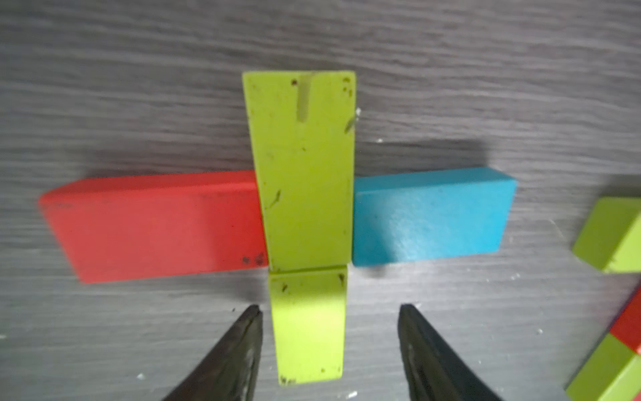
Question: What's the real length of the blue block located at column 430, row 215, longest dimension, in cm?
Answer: 5.8 centimetres, roughly.

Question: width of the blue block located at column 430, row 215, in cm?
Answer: Maybe 3.2 centimetres.

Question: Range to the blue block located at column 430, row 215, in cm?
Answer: About 8.0 centimetres from the camera.

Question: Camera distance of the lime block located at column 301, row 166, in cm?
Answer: 6.8 centimetres, roughly.

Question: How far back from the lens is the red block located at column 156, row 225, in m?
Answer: 0.070 metres or so.

